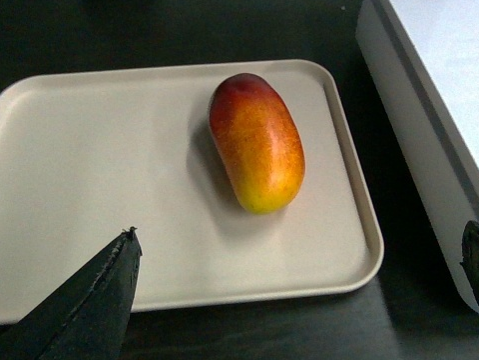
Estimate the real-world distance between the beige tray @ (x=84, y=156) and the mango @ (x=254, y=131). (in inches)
6.0 inches

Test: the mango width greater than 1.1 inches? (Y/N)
Y

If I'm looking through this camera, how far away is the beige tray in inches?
12.8 inches

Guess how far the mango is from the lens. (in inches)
10.5 inches

